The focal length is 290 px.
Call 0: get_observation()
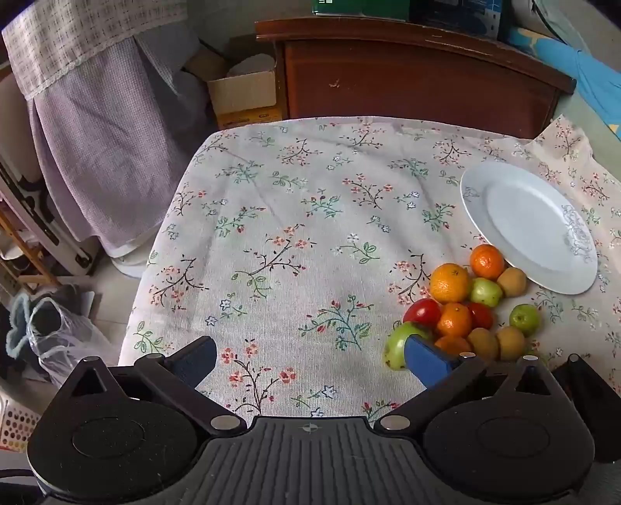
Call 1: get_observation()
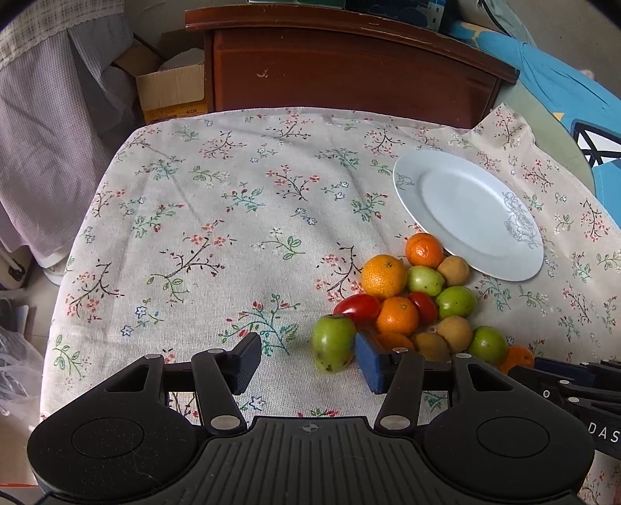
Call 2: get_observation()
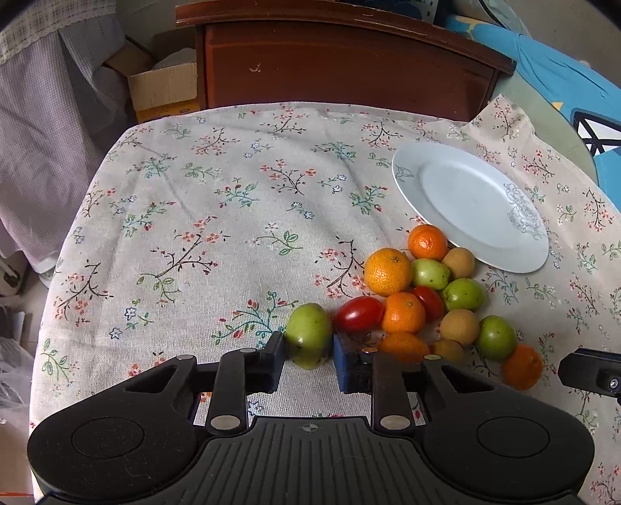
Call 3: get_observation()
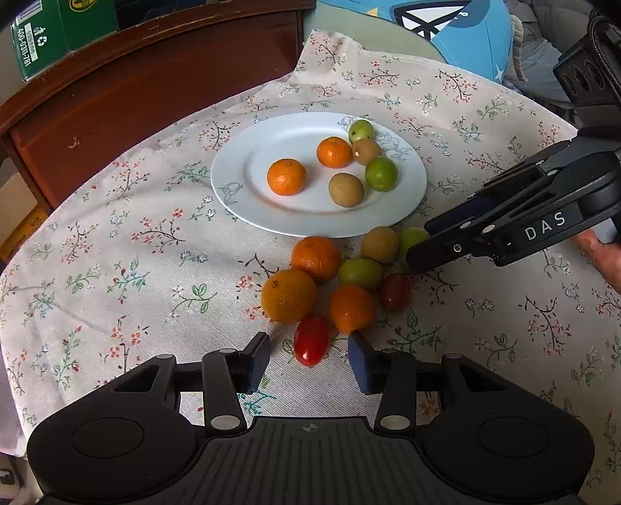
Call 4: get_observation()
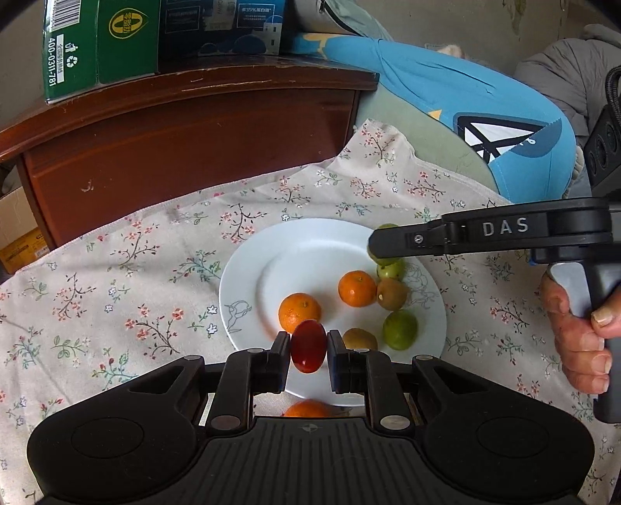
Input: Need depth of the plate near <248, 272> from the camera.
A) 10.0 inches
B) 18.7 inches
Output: A
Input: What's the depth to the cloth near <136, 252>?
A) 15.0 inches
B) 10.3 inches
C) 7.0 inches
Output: B
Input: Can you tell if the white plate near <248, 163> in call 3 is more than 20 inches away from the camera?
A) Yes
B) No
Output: B
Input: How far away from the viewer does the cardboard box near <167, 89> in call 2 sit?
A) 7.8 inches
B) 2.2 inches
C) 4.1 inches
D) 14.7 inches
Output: D
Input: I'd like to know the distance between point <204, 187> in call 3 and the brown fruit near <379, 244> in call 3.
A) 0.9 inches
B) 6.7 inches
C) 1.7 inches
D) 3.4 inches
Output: B
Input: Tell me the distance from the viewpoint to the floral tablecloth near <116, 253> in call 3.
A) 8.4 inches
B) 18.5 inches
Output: A
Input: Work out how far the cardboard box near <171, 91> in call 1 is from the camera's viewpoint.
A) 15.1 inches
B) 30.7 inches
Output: A
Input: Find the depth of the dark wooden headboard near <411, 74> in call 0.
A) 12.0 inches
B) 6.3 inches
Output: A
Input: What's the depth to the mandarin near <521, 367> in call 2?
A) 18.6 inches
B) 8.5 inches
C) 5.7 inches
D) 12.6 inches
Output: C
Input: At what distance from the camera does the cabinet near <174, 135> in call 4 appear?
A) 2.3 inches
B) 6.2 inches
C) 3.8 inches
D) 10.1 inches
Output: D
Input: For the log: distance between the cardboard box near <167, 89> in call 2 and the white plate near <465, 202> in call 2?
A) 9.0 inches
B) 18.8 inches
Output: B
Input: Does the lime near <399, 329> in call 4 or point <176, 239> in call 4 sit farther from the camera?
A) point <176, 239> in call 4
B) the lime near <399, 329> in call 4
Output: A
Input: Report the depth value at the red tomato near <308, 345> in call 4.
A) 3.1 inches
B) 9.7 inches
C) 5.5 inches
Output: C
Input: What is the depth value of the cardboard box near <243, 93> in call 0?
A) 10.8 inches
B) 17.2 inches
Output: B
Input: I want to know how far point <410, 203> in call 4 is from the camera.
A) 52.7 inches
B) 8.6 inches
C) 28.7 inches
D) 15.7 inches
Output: D
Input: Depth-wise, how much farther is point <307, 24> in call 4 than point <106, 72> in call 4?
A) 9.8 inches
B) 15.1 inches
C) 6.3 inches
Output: A
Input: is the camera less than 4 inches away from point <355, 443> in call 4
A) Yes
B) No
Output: A
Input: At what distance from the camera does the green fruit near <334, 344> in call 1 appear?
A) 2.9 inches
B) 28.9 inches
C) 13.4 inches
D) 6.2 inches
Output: D
